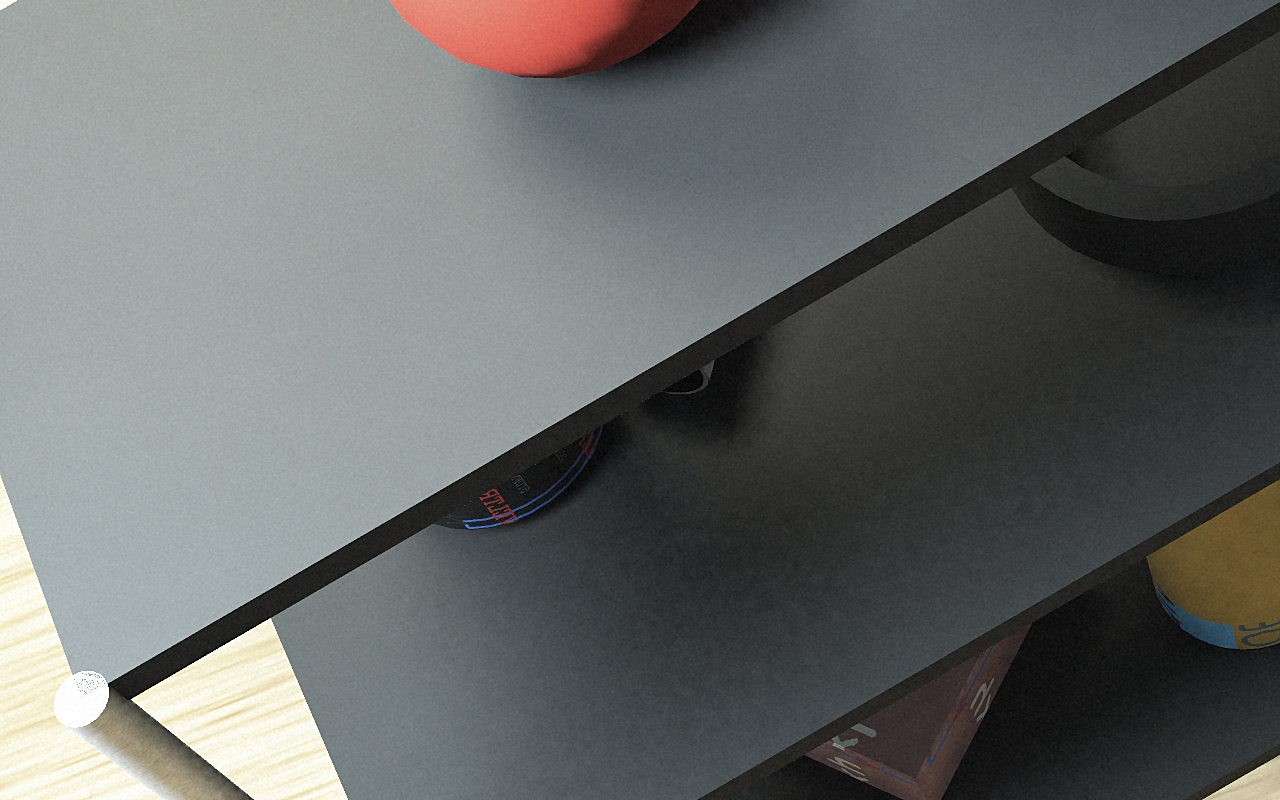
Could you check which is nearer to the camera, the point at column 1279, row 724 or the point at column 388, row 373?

The point at column 388, row 373

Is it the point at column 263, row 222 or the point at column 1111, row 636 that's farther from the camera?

The point at column 1111, row 636

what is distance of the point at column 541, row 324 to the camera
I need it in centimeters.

43.5 cm

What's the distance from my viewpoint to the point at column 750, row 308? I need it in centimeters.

42.4 cm

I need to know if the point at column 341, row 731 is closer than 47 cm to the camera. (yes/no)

No

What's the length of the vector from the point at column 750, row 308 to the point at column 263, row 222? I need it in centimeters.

10.2 cm

